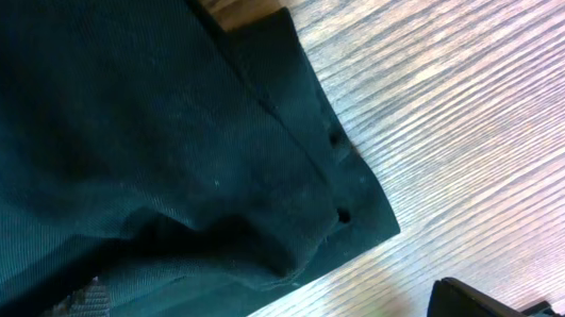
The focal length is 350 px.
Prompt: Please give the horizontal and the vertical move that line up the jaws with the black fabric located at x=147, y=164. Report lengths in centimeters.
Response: left: 4.7 cm / up: 1.7 cm

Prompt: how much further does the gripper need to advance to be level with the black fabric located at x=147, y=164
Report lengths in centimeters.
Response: 5.0 cm

